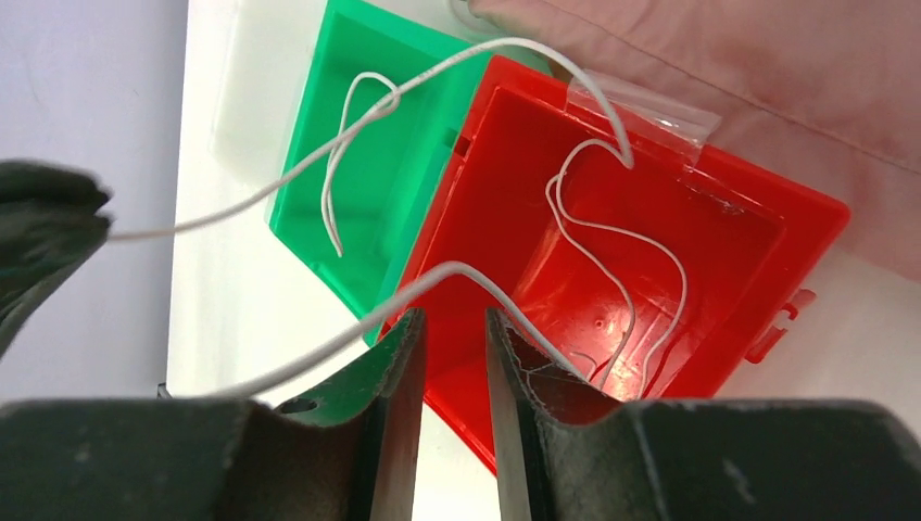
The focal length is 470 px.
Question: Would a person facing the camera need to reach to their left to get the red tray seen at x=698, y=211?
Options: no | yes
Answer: yes

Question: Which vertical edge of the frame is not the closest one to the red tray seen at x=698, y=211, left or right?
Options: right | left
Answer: left

